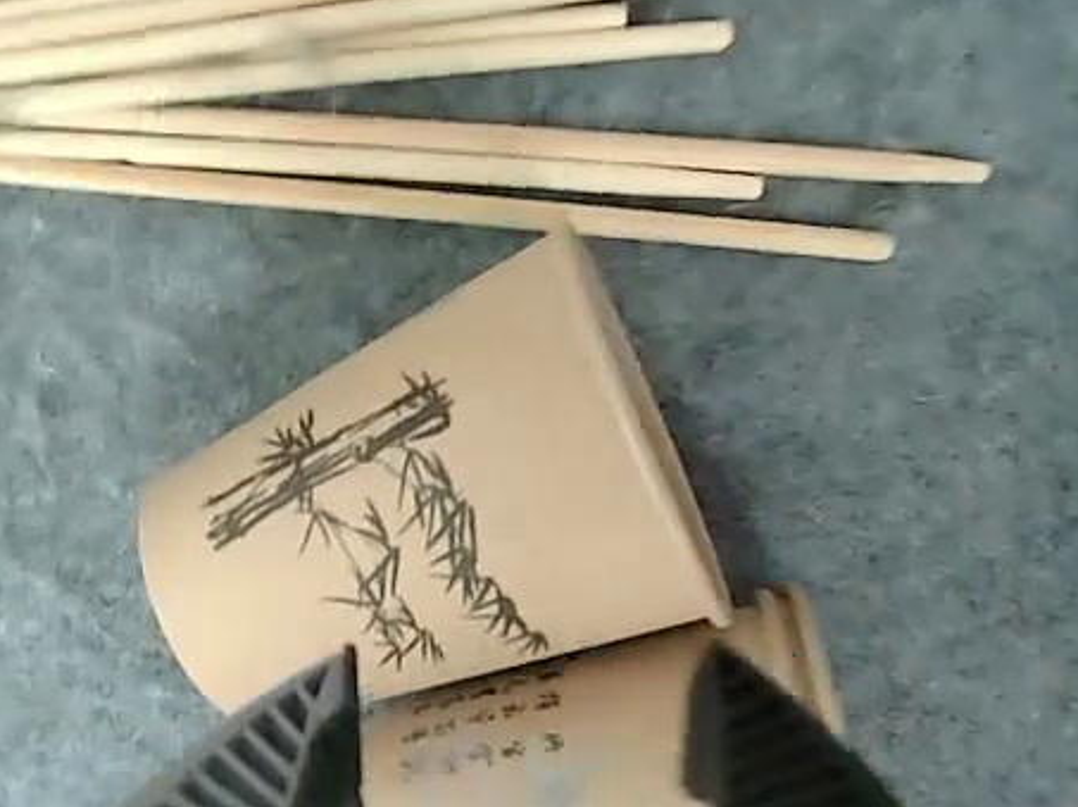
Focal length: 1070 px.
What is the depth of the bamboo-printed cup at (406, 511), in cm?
17.7
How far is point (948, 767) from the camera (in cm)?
22.8
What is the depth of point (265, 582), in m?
0.177
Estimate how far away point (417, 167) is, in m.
0.212
